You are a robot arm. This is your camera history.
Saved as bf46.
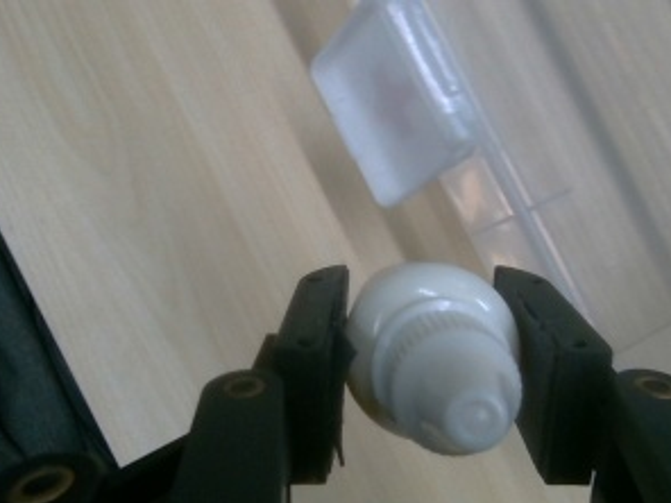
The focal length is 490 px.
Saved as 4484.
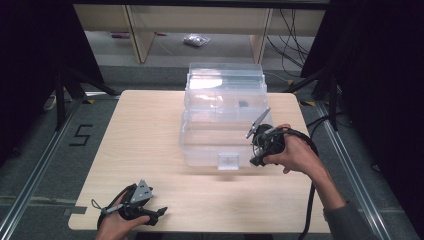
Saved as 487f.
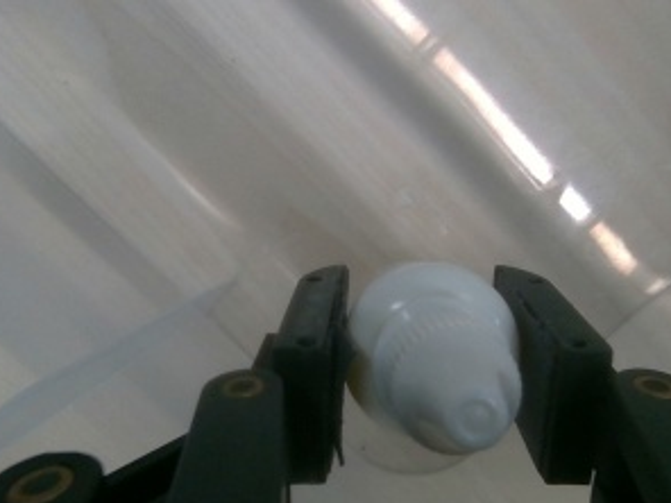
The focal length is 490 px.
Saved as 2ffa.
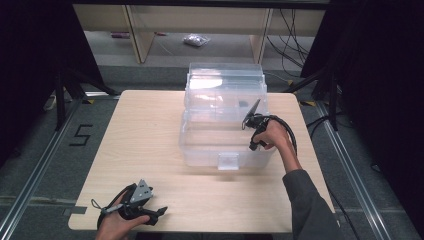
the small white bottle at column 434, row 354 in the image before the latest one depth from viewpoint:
2.8 inches
